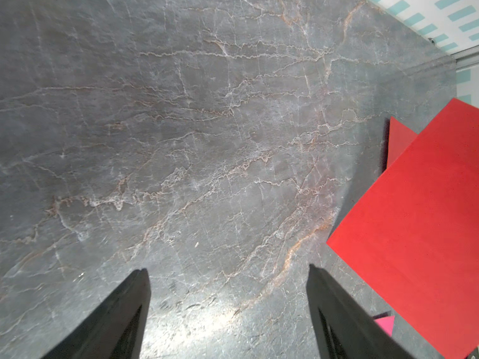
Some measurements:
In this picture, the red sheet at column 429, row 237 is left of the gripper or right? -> Right.
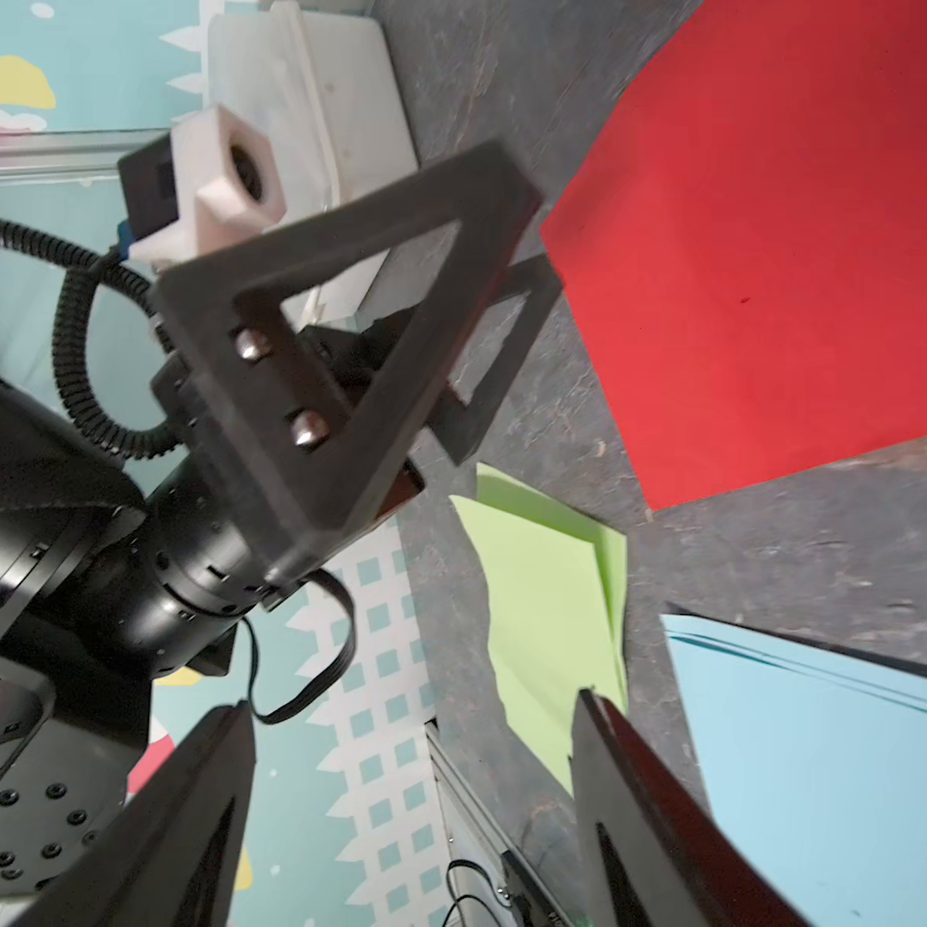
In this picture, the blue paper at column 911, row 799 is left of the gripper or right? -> Right.
